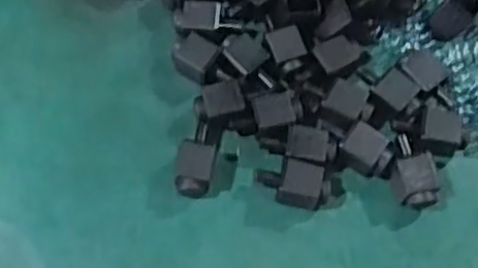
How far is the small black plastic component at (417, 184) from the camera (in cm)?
35.1
